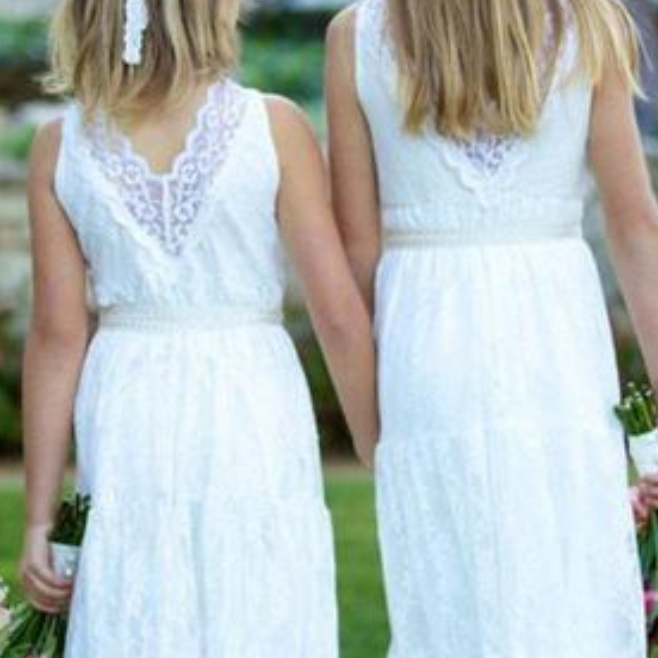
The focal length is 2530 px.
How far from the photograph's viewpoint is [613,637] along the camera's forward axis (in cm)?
357

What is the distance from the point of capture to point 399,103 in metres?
3.57

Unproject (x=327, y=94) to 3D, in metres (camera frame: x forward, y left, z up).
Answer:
(3.67, 0.00, 0.34)

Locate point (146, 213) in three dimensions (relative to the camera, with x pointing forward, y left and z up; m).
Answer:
(3.54, 0.26, 0.16)

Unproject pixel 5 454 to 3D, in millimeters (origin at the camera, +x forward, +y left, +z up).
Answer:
(10804, 1382, -535)

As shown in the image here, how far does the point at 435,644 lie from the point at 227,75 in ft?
2.82

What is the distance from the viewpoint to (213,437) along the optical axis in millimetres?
3514

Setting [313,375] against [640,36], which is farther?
[313,375]

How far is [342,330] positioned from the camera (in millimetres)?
3577

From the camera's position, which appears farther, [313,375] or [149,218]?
[313,375]

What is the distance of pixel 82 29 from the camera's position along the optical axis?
11.6 ft

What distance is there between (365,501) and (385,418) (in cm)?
557

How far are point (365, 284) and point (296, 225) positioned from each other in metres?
0.18

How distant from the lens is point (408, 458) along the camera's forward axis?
11.8 feet

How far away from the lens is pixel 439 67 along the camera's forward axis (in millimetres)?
3512

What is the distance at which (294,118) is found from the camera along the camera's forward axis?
3571mm

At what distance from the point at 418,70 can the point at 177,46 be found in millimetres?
336

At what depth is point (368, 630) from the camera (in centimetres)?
691

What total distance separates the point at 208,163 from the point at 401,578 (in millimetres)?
652

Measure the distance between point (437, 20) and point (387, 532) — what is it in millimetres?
727
